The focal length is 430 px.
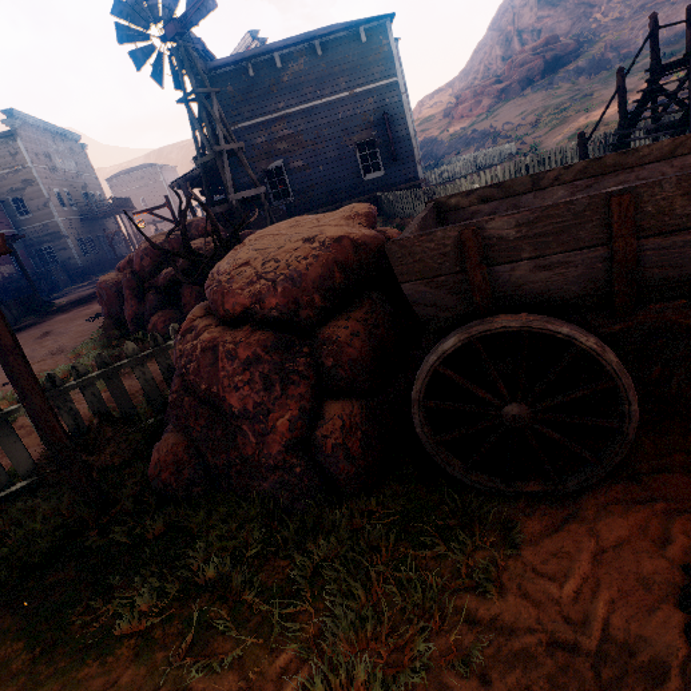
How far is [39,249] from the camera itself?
109 ft

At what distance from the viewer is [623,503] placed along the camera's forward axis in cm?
234

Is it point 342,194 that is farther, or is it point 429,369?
point 342,194

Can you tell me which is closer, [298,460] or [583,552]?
[583,552]

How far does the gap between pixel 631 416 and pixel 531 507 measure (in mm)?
757

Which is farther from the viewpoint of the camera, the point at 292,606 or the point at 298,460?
the point at 298,460

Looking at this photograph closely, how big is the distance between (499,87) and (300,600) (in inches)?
2260

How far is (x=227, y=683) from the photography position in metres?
2.06

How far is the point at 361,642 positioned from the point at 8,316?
22.2 m

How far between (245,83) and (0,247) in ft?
54.7

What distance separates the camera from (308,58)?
16.2m

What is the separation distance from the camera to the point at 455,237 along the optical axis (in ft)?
6.98

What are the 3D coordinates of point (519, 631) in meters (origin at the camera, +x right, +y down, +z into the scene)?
(0.76, 1.24, 1.90)

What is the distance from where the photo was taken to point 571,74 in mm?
41553

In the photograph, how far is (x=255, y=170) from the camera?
17672 millimetres

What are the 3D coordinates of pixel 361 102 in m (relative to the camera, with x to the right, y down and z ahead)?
(0.67, -9.88, 16.85)

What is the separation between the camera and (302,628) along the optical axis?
7.27ft

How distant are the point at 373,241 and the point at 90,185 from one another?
48261 millimetres

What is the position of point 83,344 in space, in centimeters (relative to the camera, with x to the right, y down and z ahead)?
(-605, -6, 1007)

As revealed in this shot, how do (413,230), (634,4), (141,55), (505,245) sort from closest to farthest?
1. (505,245)
2. (413,230)
3. (141,55)
4. (634,4)

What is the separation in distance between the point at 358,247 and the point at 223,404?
1.50 meters

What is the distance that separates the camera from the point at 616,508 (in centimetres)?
231

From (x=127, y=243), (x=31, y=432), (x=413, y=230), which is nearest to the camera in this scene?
(x=413, y=230)
